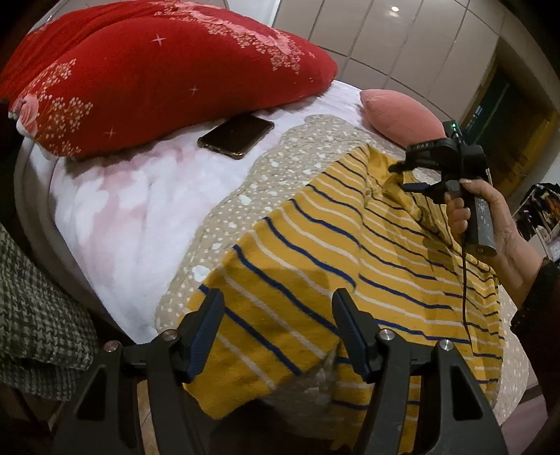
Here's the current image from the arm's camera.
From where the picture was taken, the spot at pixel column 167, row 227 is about 7 inches away.
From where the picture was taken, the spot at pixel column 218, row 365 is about 5 inches away.
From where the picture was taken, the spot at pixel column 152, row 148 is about 10 inches away.
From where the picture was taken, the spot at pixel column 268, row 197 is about 9 inches away.
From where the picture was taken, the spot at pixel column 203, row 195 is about 9 inches away.
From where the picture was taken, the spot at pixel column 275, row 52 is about 12 inches away.
